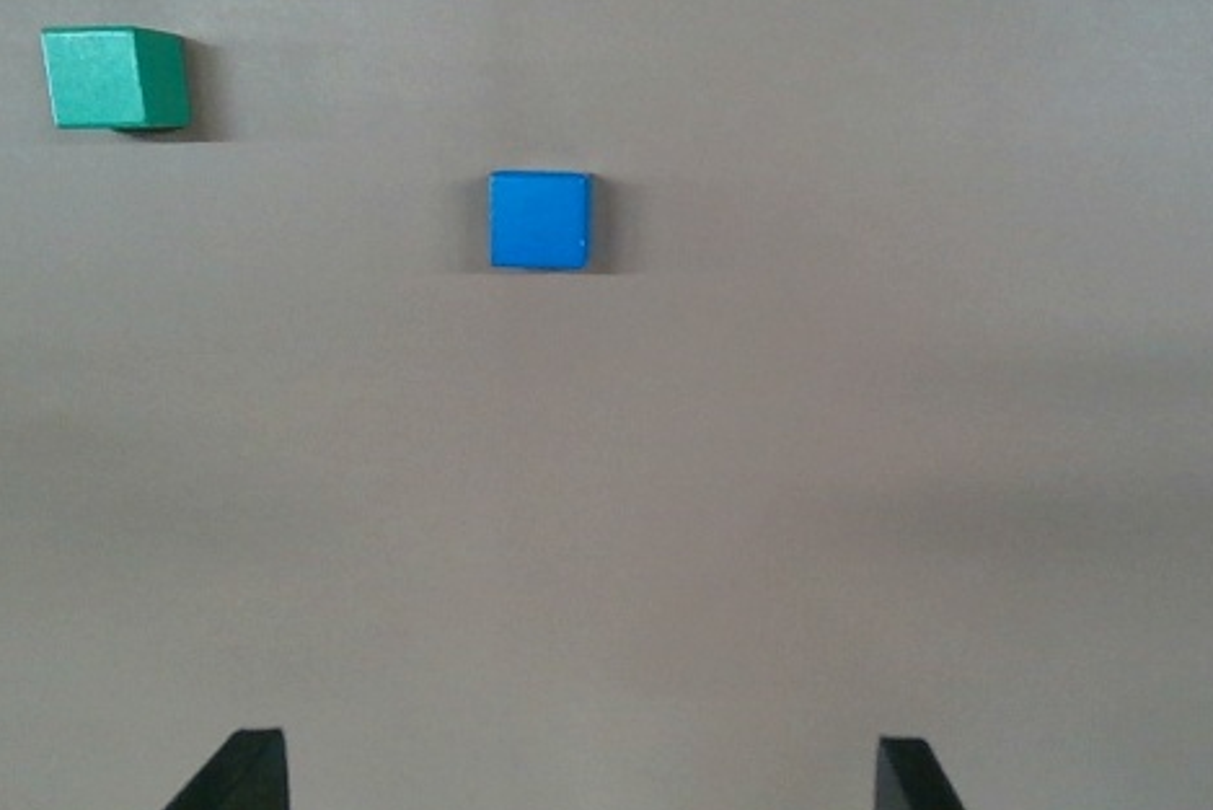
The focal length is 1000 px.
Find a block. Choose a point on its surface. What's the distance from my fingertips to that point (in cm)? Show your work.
Where the fingertips would meet: at (592, 759), depth ≈ 16.4 cm
Block: at (115, 73), depth ≈ 50.4 cm
Ahead = object depth - fingertip depth = 50.4 - 16.4 = 34.0 cm
Right of the fingertips ≈ -26.5 cm
Down from the fingertips ≈ -22.3 cm
Straight-line distance = √(ahead² + right² + down²) = √(34.0² + (-26.5)² + (-22.3)²) = 48.5 cm
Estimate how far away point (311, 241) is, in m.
0.576
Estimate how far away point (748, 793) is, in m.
0.661
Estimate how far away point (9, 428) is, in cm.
60.8
